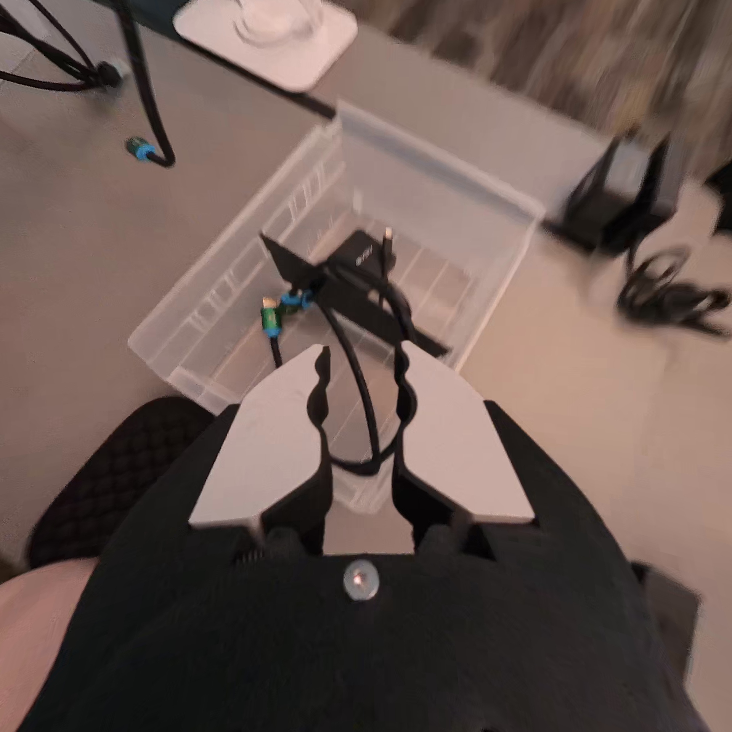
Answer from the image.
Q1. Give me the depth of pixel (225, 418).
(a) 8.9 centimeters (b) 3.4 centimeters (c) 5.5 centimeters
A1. a

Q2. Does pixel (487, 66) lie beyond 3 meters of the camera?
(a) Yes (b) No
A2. b

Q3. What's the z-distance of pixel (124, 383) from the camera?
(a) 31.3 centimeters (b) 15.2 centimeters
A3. a

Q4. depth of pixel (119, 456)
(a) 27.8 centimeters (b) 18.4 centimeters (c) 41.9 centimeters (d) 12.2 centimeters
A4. a

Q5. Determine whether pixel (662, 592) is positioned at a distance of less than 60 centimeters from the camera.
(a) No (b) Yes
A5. b

